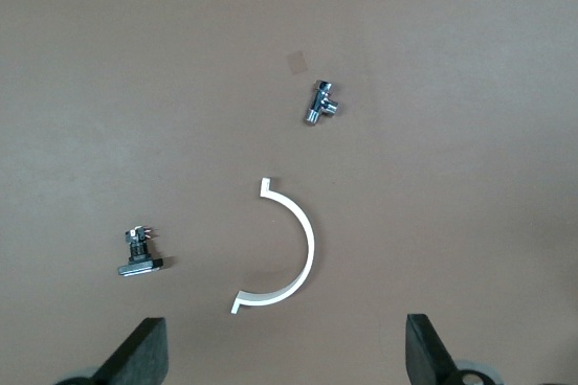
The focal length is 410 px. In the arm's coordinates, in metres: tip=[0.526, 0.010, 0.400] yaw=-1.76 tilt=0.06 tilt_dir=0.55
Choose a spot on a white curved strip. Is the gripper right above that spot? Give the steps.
White curved strip: at (244, 298)
Where the gripper would land: (318, 202)
Error right in the image ≈ -0.108 m
Error up in the image ≈ -0.133 m
Image right, in the arm's axes = (cos(yaw), sin(yaw)) = (cos(-1.76), sin(-1.76)) = (-0.188, -0.982)
Image up, in the arm's axes = (-sin(yaw), cos(yaw)) = (0.982, -0.188)
Move = error right * image right + error up * image up = -0.108 * (-0.188, -0.982) + (-0.133) * (0.982, -0.188) = (-0.110, 0.131) m
Target = tip + move = (0.526, 0.010) + (-0.110, 0.131) = (0.416, 0.141) m
Length of the move = sqrt((-0.110)^2 + 0.131^2) = 0.171 m
Lined up (within 0.02 m)? 0.171 >= 0.02, so no
